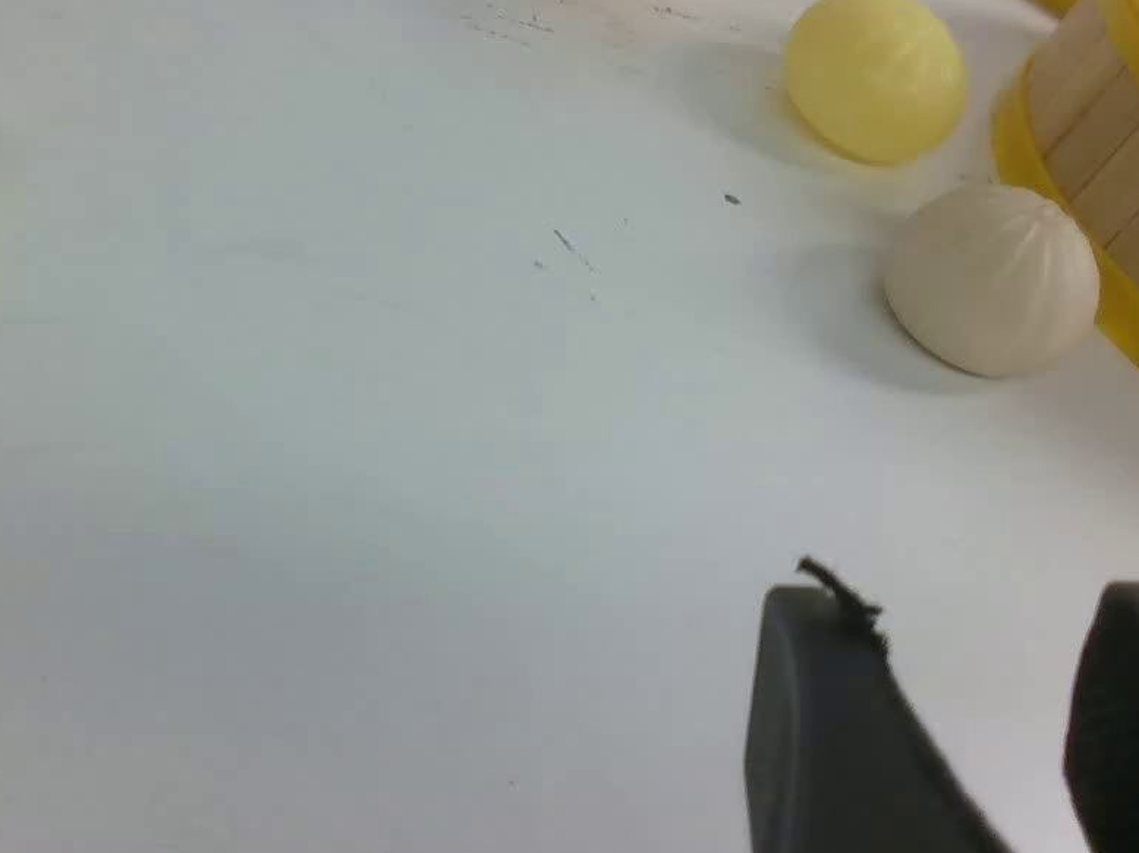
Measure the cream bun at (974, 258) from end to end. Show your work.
Actual span ≈ 4.9 cm
Edge pixels: (931, 201), (1054, 362)
Span in the image = √((1054 − 931)² + (362 − 201)²) = 203 px
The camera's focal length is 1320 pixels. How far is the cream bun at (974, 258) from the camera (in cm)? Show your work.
Distance from the camera = focal length × actual span ÷ span in the image = 1320 × 4.9 ÷ 203 = 31.9 cm
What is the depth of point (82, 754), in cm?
19.6
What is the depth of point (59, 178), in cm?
27.3
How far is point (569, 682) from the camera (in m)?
0.233
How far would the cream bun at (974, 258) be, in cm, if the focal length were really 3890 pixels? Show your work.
Distance from the camera = focal length × actual span ÷ span in the image = 3890 × 4.9 ÷ 203 = 93.9 cm
